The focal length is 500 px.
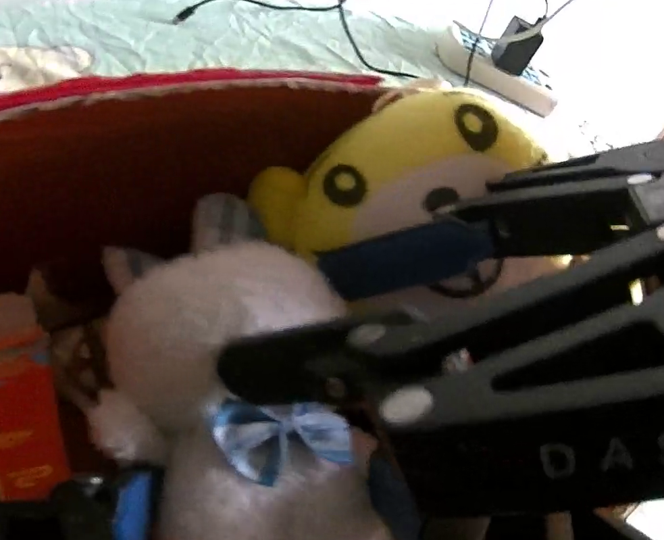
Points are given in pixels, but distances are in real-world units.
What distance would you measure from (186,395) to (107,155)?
98 millimetres

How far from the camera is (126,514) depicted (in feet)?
0.296

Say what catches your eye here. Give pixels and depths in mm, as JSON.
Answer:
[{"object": "yellow tiger plush", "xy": [396, 176], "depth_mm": 171}, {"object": "power strip", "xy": [494, 75], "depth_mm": 564}, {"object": "white bunny plush", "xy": [262, 494], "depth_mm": 113}]

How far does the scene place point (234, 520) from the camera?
109mm

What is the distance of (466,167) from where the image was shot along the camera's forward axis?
0.163 m

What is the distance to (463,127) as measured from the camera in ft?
0.546

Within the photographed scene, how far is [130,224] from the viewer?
0.203 metres

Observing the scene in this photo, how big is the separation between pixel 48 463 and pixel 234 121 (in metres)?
0.144

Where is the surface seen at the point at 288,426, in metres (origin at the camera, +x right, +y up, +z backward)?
(-0.011, -0.040, -0.123)

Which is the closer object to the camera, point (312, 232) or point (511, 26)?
point (312, 232)

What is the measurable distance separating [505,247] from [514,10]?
2.454ft

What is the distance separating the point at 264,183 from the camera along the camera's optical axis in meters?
0.215

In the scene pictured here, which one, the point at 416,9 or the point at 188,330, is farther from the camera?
the point at 416,9

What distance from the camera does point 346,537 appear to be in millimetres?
114

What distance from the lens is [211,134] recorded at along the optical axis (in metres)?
0.184

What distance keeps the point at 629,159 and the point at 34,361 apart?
219mm

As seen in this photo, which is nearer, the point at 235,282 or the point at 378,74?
the point at 235,282

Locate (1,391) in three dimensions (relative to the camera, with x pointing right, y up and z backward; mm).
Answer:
(-123, -43, -152)
